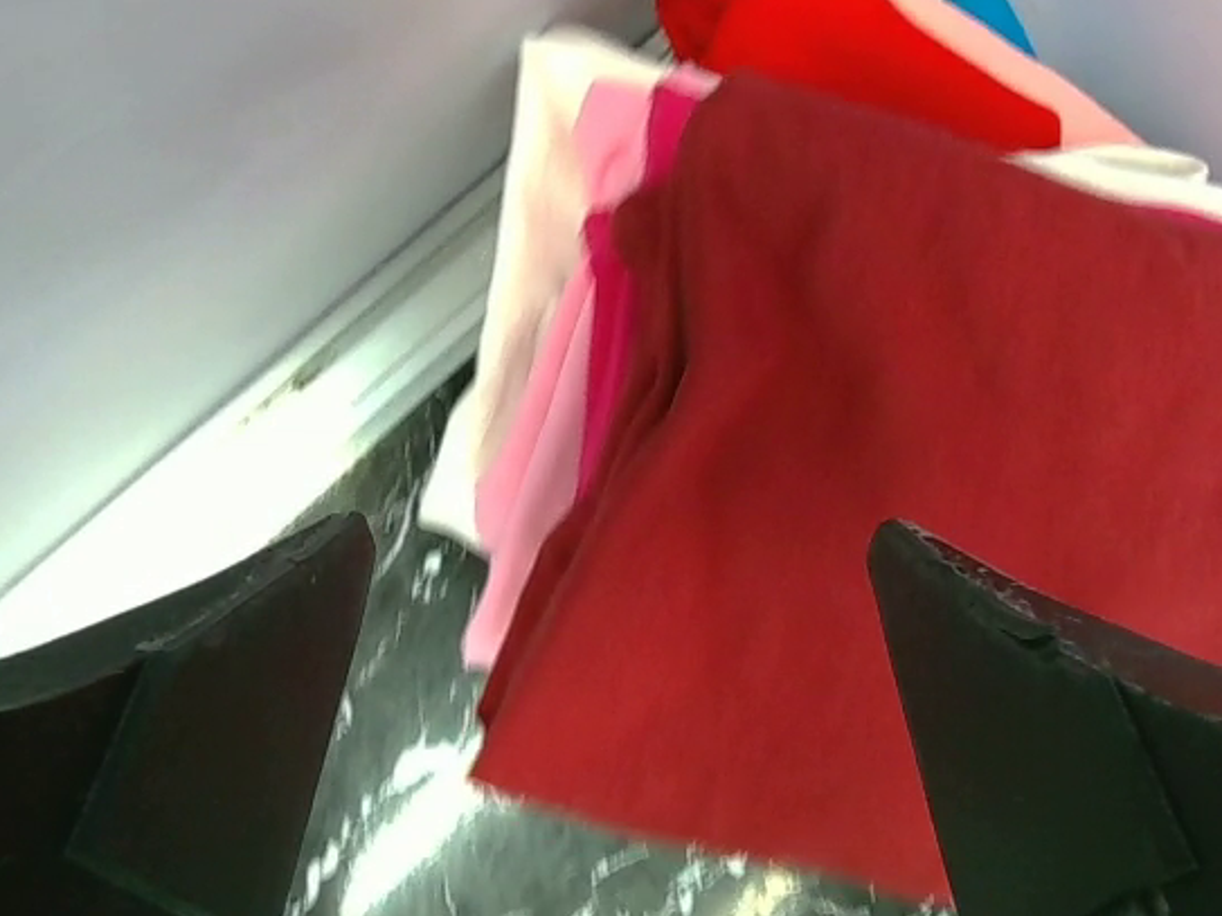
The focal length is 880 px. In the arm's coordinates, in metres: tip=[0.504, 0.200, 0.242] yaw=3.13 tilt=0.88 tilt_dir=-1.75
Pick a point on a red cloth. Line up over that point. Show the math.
Red cloth: pixel (811, 21)
Going straight down, the gripper lands at: (548, 500)
Offset right in the picture ≈ 0.083 m
Offset up in the picture ≈ 0.154 m
Picture right, in the arm's axes = (cos(yaw), sin(yaw)) = (cos(3.13), sin(3.13)) = (-1.000, 0.012)
Picture up, in the arm's axes = (-sin(yaw), cos(yaw)) = (-0.012, -1.000)
Move = offset right * picture right + offset up * picture up = 0.083 * (-1.000, 0.012) + 0.154 * (-0.012, -1.000) = (-0.085, -0.153) m
New position = tip + move = (0.504, 0.200) + (-0.085, -0.153) = (0.419, 0.047) m
Length of the move = sqrt((-0.085)^2 + (-0.153)^2) = 0.175 m
Lined up to begin with (within 0.02 m)? 0.175 >= 0.02, so no
